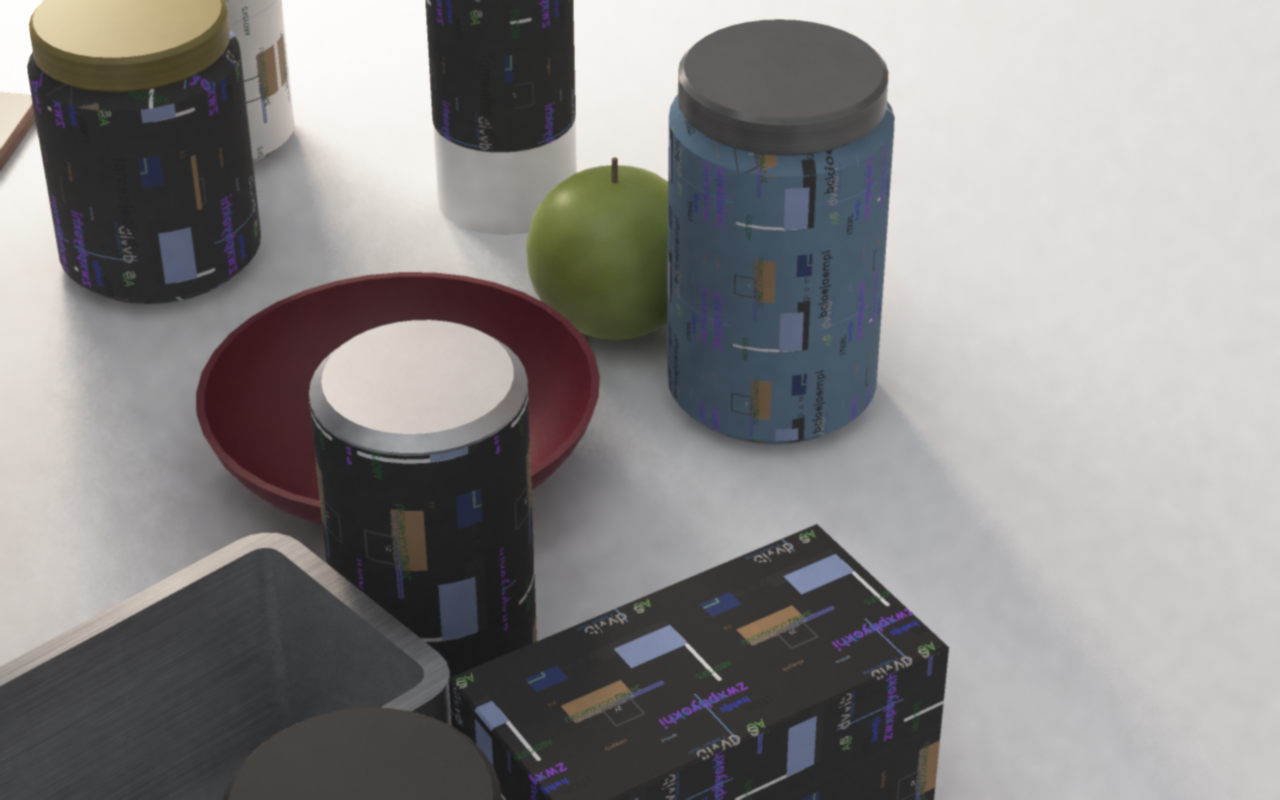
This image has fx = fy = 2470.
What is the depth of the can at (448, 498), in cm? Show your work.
True size ≈ 6.4 cm
Endpoints: (320, 503), (531, 495)
Size in the image = √((531 - 320)² + (503 - 495)²) = 211 px
Distance = focal length × true size / size in the image = 2470 × 6.4 / 211 = 74.9 cm
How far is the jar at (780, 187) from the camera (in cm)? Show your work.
True size ≈ 15.4 cm
Endpoints: (779, 443), (782, 19)
Size in the image = √((782 - 779)² + (443 - 19)²) = 424 px
Distance = focal length × true size / size in the image = 2470 × 15.4 / 424 = 89.7 cm
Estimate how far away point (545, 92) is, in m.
0.996
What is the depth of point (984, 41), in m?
1.162
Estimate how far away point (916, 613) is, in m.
0.841
